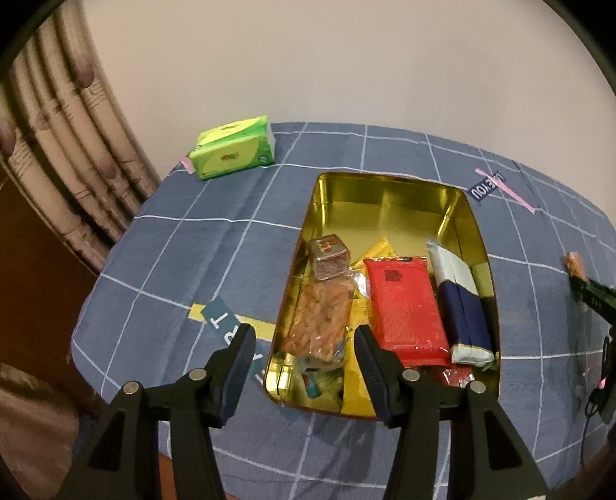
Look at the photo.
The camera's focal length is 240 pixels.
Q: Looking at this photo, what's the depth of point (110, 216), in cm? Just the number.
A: 58
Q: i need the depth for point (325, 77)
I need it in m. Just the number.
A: 0.35
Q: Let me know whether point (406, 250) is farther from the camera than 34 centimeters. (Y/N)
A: N
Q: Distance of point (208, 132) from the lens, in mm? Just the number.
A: 345
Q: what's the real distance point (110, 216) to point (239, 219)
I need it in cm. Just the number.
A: 64
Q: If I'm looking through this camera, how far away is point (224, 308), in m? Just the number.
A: 0.23
